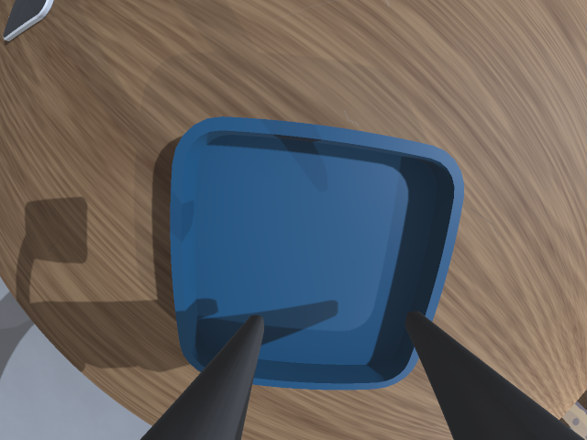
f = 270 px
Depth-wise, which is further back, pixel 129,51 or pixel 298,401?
pixel 298,401
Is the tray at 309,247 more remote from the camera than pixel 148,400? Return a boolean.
false
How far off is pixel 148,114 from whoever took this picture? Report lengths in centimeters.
11.6
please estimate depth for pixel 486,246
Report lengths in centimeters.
12.6
